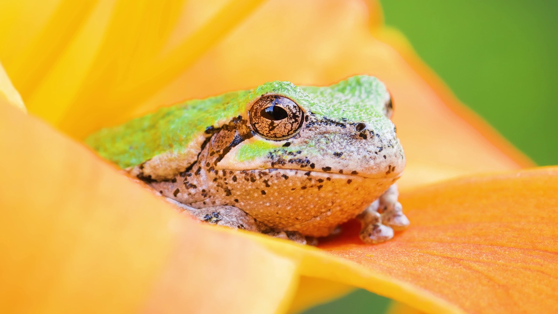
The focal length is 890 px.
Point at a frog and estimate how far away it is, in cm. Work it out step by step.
Pixel: (273, 157)
Endpoints: (85, 142), (404, 164)
Size in the image = √((404 - 85)² + (164 - 142)²) = 320 px
Actual size ≈ 3.1 cm
Distance = focal length · actual size / size in the image = 890 · 3.1 / 320 = 8.6 cm
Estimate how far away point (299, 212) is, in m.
0.086
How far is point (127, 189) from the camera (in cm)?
6.1
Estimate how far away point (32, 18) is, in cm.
10.0
